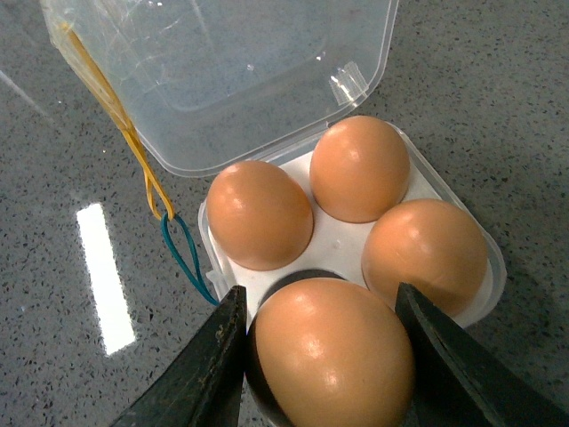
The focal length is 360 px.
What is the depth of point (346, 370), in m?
0.073
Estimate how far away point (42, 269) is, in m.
0.203
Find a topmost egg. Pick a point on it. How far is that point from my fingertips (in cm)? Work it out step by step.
Where the fingertips would meet: at (313, 297), depth ≈ 10.0 cm
Topmost egg: at (360, 166), depth ≈ 13.4 cm
Forward = object depth − fingertip depth = 13.4 − 10.0 = 3.4 cm
Right of the fingertips ≈ 2.1 cm
Down from the fingertips ≈ -4.2 cm
Total distance = √(forward² + right² + down²) = √(3.4² + 2.1² + (-4.2)²) = 5.8 cm
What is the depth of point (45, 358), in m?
0.177
